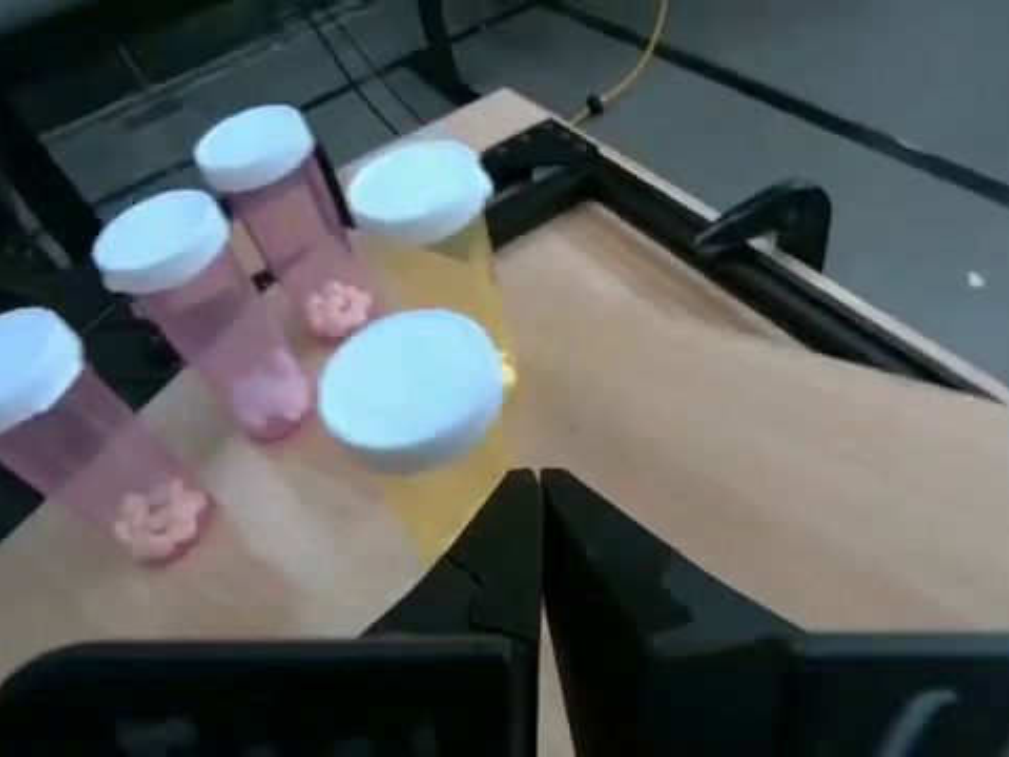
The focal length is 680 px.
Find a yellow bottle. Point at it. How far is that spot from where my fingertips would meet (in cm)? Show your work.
Where the fingertips would meet: pixel (549, 494), depth ≈ 10.9 cm
Yellow bottle: pixel (410, 379), depth ≈ 10.4 cm
Ahead = object depth - fingertip depth = 10.4 - 10.9 = -0.5 cm
Right of the fingertips ≈ -2.1 cm
Down from the fingertips ≈ -1.8 cm
Total distance = sqrt(ahead^2 + right^2 + down^2) = sqrt((-0.5)^2 + (-2.1)^2 + (-1.8)^2) = 2.8 cm
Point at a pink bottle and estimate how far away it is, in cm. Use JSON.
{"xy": [13, 396], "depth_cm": 11.6}
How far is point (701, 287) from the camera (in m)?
0.381
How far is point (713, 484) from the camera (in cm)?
14.2
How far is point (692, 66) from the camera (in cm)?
219.3
